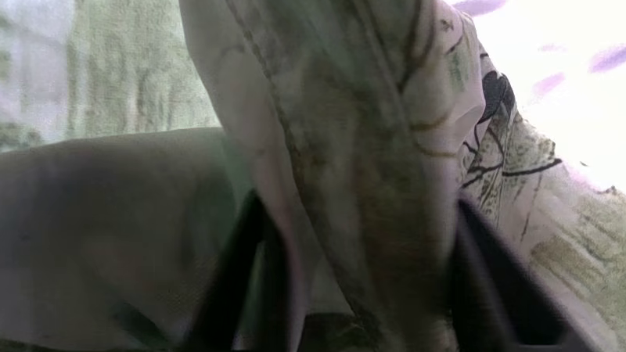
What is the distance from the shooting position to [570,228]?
189 mm

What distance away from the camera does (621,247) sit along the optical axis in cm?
18.4

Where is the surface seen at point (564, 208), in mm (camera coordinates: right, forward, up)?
(97, 192, -13)

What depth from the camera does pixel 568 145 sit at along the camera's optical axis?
203mm

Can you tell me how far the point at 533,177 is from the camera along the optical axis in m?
0.197

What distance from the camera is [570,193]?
19.4 cm

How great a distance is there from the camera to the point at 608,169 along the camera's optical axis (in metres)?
0.195

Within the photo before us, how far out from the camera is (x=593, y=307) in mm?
178

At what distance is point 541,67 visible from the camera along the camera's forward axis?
22.3 cm

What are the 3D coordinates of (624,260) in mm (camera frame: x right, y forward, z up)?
(115, 182, -31)

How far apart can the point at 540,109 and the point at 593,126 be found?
2.2cm

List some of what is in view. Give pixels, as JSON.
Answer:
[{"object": "shirt", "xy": [365, 124]}]
